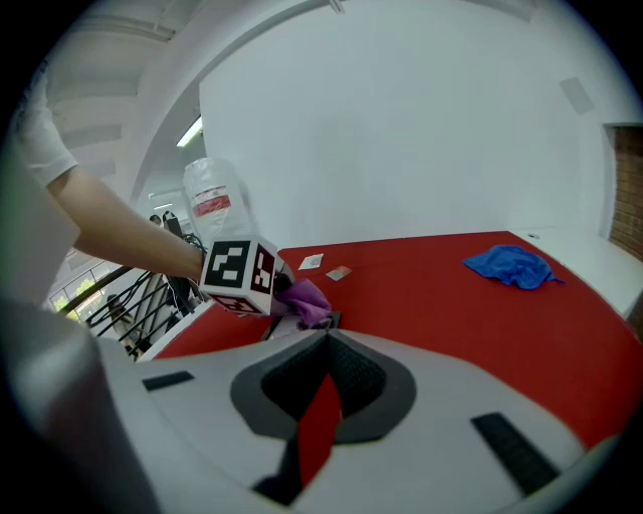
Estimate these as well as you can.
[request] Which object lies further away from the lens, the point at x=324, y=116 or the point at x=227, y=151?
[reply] point at x=227, y=151
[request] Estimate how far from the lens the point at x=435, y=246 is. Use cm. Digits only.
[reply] 51.6
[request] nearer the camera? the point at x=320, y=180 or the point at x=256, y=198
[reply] point at x=320, y=180
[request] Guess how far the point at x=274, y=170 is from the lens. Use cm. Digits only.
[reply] 69.9
